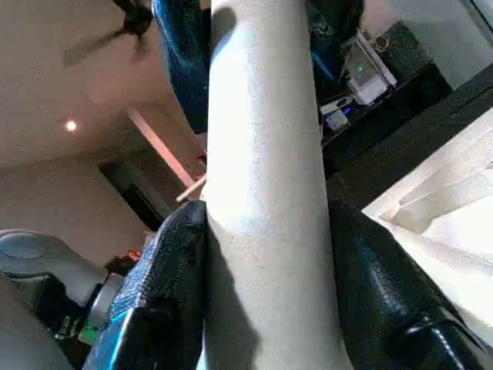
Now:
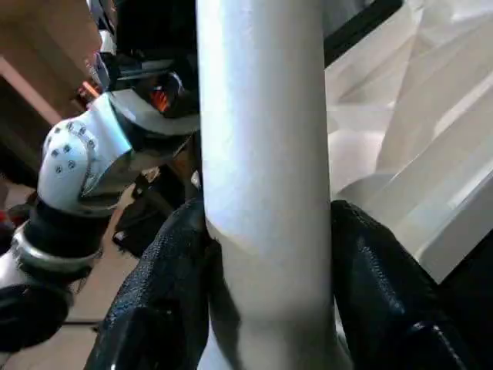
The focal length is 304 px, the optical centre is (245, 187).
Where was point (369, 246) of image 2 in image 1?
on the gripper
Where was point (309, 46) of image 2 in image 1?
moved
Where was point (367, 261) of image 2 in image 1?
on the gripper
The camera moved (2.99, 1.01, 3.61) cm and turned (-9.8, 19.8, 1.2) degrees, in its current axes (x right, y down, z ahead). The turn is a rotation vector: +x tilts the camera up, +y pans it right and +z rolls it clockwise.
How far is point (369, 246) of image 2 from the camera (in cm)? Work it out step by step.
Match in image 1: it moves with the camera, so can't triangulate
Estimated depth ≈ 7.6 cm
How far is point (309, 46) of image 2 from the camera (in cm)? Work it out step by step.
Match in image 1: it moved, so can't triangulate
Estimated depth ≈ 8.3 cm
